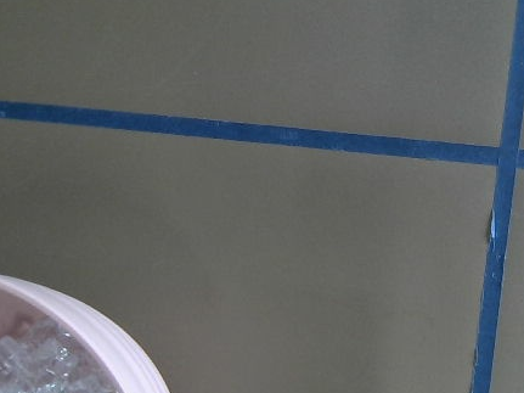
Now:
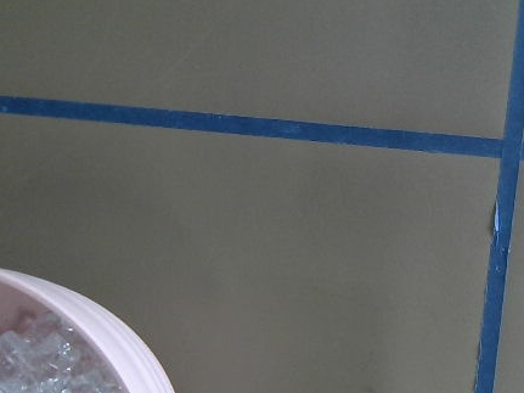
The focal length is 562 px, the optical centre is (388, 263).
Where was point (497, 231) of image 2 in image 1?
[494, 238]
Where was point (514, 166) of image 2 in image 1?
[511, 173]
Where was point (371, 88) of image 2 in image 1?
[369, 95]
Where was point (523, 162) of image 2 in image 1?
[519, 170]
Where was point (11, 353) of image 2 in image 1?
[8, 358]
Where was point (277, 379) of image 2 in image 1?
[274, 384]
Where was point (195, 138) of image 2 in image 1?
[193, 144]
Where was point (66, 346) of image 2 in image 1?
[63, 351]
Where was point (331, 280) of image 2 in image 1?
[328, 286]
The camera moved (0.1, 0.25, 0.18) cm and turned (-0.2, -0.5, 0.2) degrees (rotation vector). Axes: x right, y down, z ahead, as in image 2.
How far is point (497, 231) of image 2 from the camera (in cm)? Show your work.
Match in image 1: (494, 238)
Lens distortion: small
Without the rotation = (494, 238) rotated by (0.2, 0.5, -0.2) degrees = (499, 236)
Shift in y = 236 - 231 = 5 px, too small to triangulate
Estimated depth ~ 30.7 cm
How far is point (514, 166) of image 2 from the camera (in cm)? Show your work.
Match in image 1: (511, 173)
Lens distortion: small
Without the rotation = (511, 173) rotated by (0.2, 0.5, -0.2) degrees = (516, 170)
Shift in y = 170 - 166 = 4 px, too small to triangulate
Estimated depth ~ 30.5 cm
